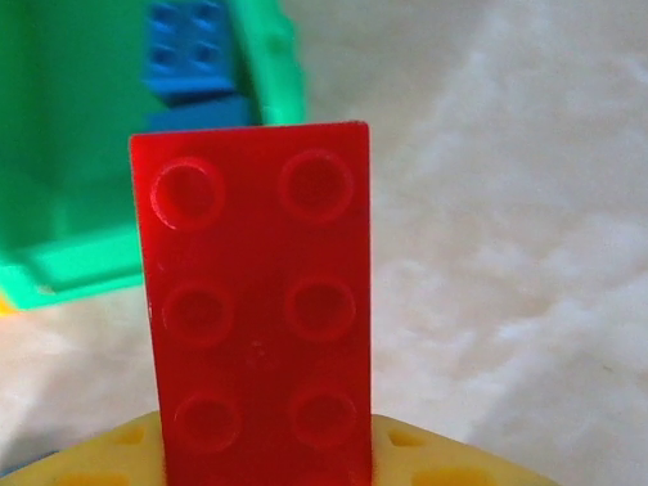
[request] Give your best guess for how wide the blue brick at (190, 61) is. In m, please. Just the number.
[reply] 0.031
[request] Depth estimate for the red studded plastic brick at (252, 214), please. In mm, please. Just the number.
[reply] 72
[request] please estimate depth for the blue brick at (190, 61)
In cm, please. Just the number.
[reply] 18.3
